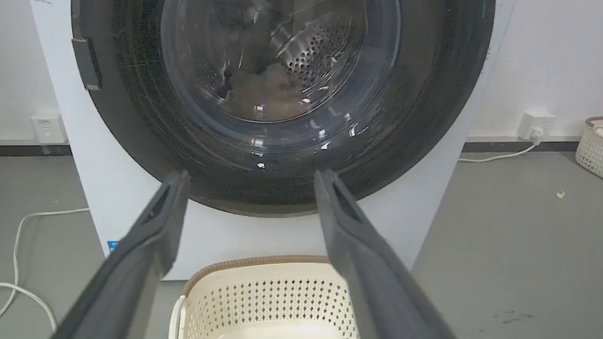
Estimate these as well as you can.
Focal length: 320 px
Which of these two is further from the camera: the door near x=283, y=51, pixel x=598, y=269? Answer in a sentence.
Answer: When the door near x=283, y=51 and pixel x=598, y=269 are compared by camera distance, the farther is pixel x=598, y=269.
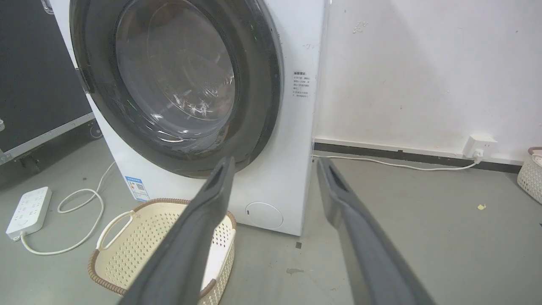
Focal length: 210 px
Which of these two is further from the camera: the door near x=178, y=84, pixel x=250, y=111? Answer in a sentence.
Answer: When the door near x=178, y=84 and pixel x=250, y=111 are compared by camera distance, the farther is the door near x=178, y=84.
